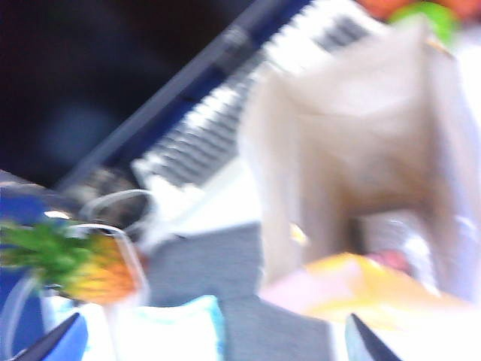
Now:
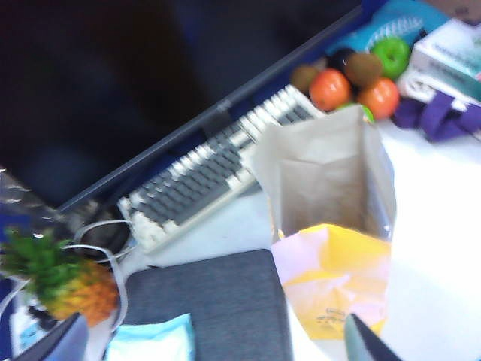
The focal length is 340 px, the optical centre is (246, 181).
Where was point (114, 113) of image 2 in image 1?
[85, 69]
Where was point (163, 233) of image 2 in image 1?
[186, 198]
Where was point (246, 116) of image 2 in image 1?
[272, 42]
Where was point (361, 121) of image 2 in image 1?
[425, 44]
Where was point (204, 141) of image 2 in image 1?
[222, 80]
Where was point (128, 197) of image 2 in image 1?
[142, 158]
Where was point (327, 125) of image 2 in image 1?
[365, 60]
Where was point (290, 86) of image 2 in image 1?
out of view
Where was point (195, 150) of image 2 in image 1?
[212, 94]
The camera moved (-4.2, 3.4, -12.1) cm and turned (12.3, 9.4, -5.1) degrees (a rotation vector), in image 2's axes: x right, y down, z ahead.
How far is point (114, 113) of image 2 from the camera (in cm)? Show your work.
Same point in image 1: (85, 69)
Lens distortion: small
With the camera's turn undone = (85, 69) rotated by (-12.3, -9.4, 5.1) degrees = (30, 122)
Shift in x = 30 - 114 = -84 px
Pixels from centre = 30 - 246 = -216 px
Depth = (focal length × move right - pixels from centre × move ahead) / shift = (340 × (-4.2) - (-216) × (-12.1)) / (-84) = (-1428 - 2613.6) / (-84) = -4041.6 / (-84) = 48.1 cm
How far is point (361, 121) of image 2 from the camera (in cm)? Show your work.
Same point in image 1: (425, 44)
Lens distortion: small
With the camera's turn undone = (425, 44) rotated by (-12.3, -9.4, 5.1) degrees = (358, 141)
Shift in y = 141 - 121 = 20 px
Pixels from centre = 141 - 181 = -40 px
Depth = (focal length × move down - pixels from centre × move ahead) / shift = (340 × 3.4 - (-40) × (-12.1)) / 20 = (1156 - 484) / 20 = 672 / 20 = 33.6 cm
